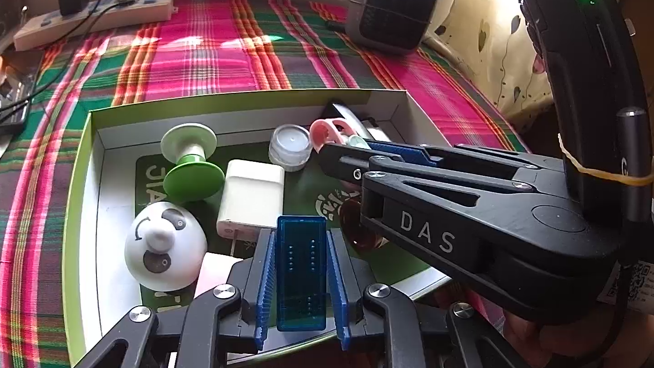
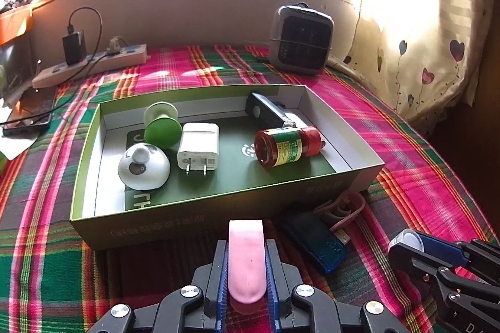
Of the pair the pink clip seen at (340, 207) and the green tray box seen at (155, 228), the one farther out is the pink clip.
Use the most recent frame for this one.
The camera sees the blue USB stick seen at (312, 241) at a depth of fourteen centimetres.
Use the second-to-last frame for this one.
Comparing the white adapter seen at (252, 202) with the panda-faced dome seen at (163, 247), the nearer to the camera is the panda-faced dome.
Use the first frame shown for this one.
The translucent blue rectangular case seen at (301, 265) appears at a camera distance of eleven centimetres.
